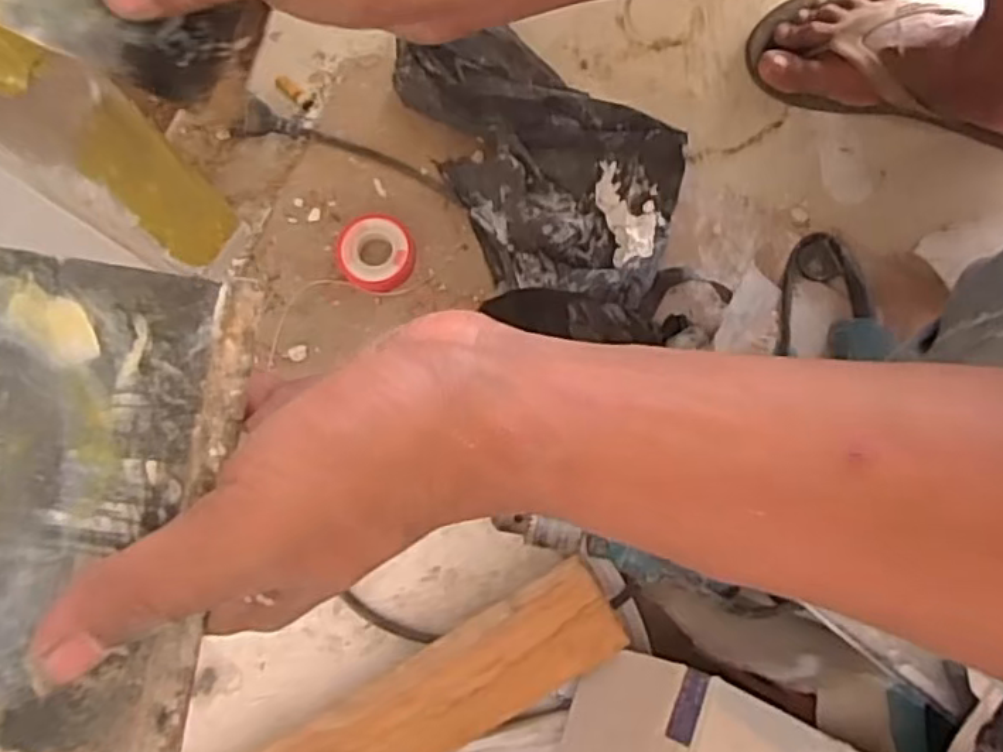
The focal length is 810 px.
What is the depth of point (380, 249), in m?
0.58
